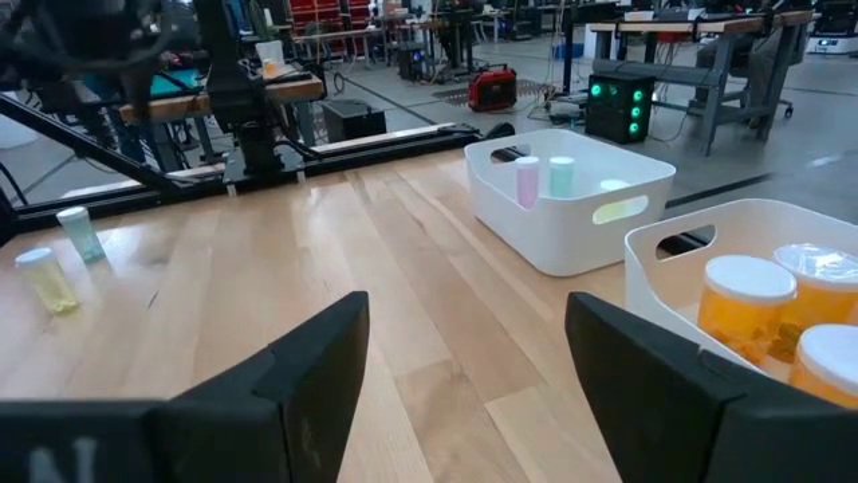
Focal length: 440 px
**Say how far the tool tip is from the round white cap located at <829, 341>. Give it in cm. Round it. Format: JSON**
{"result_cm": 22}

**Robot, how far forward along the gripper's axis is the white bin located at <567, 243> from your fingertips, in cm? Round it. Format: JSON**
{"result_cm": 26}

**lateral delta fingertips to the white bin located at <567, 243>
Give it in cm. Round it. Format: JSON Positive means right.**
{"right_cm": 11}

